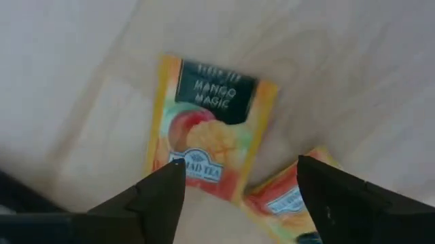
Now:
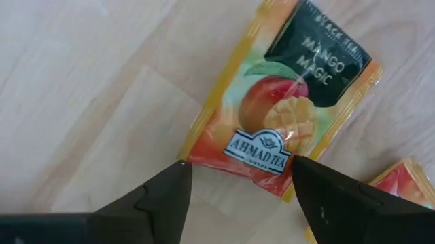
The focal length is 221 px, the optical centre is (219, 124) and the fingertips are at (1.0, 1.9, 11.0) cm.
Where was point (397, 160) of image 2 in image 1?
[314, 147]
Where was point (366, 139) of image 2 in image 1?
[288, 133]
